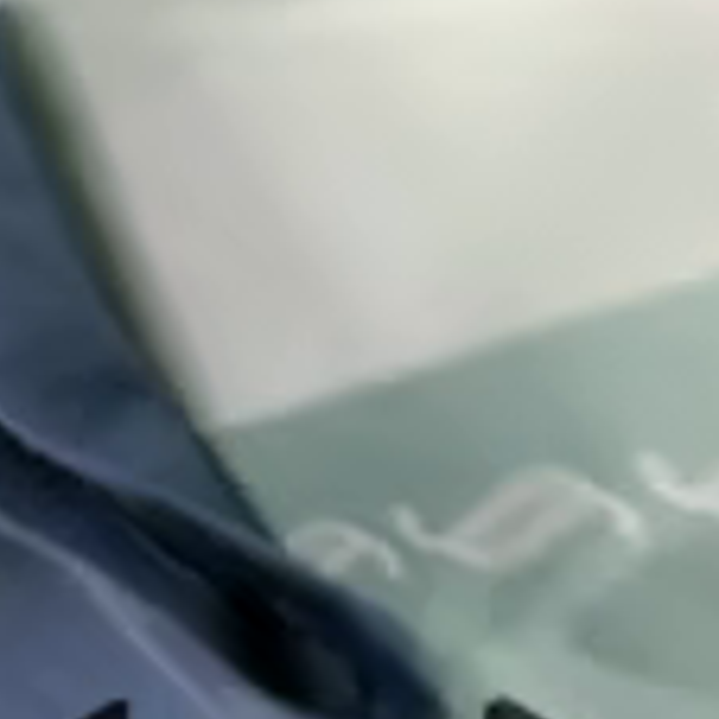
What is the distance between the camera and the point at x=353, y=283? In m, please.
0.176 metres

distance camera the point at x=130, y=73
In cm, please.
18.8 centimetres

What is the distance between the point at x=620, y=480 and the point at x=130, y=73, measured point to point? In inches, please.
3.2 inches

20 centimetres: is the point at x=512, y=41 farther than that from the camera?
no

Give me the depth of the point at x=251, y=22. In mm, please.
173 millimetres

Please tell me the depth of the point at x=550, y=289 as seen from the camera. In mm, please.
159 millimetres

